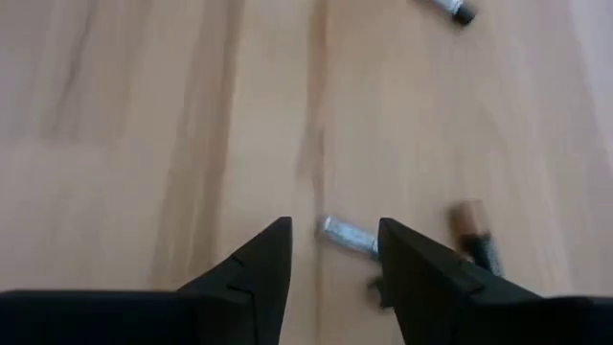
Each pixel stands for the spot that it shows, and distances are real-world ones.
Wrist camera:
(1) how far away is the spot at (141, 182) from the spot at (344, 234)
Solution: 9.4 cm
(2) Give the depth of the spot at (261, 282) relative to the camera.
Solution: 6.3 cm
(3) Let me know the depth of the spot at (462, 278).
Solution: 6.5 cm
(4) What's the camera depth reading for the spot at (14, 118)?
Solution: 13.2 cm
